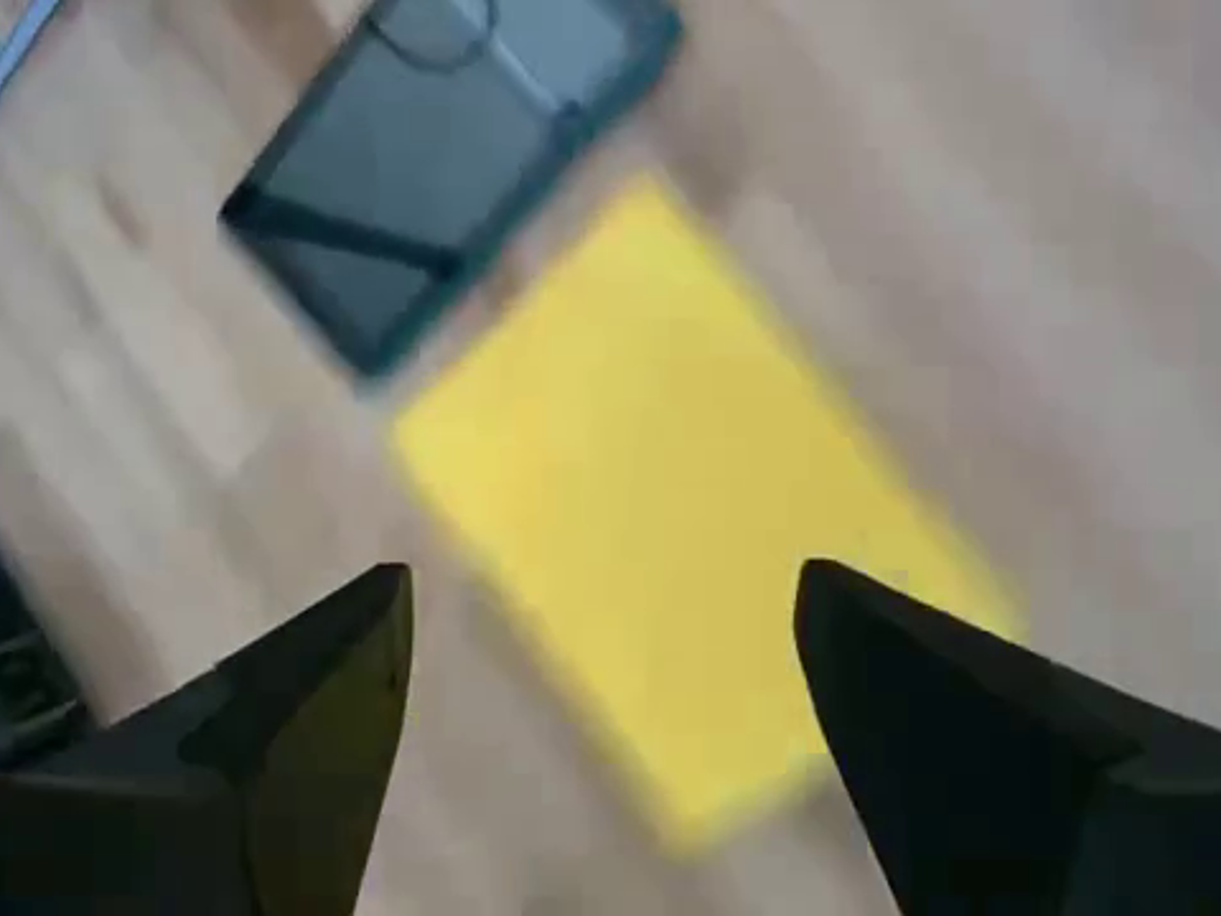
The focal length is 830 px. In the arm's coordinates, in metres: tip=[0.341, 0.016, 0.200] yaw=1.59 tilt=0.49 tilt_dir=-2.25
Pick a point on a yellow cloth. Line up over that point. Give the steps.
Yellow cloth: pixel (639, 456)
Going straight down, the gripper lands at: (773, 494)
Error right in the image ~ -0.047 m
Error up in the image ~ 0.013 m
Image right, in the arm's axes = (cos(yaw), sin(yaw)) = (cos(1.59), sin(1.59)) = (-0.019, 1.000)
Image up, in the arm's axes = (-sin(yaw), cos(yaw)) = (-1.000, -0.019)
Move = error right * image right + error up * image up = -0.047 * (-0.019, 1.000) + 0.013 * (-1.000, -0.019) = (-0.012, -0.047) m
Goal = tip + move = (0.341, 0.016) + (-0.012, -0.047) = (0.329, -0.031) m
Distance to move = sqrt((-0.012)**2 + (-0.047)**2) = 0.049 m
Lined up before the move (within 0.02 m)? 0.049 >= 0.02, so no
